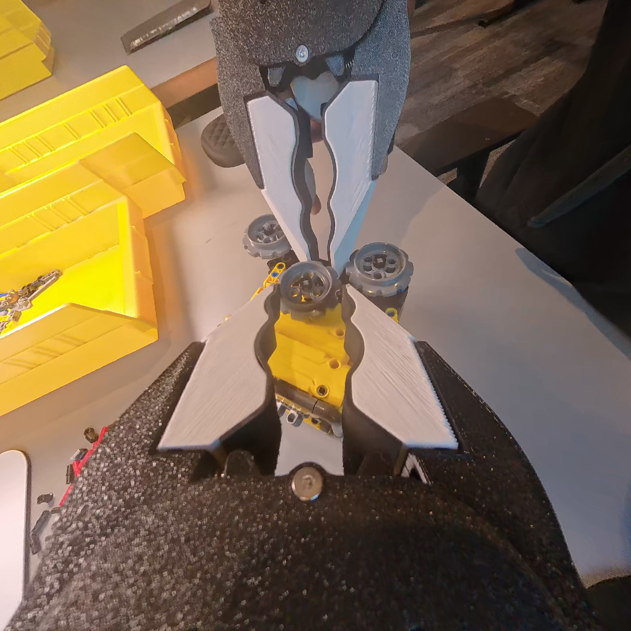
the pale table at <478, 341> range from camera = 225 millimetres.
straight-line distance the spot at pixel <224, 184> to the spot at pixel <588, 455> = 480 millimetres.
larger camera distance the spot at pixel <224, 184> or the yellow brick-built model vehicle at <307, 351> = The spot at pixel <224, 184>.
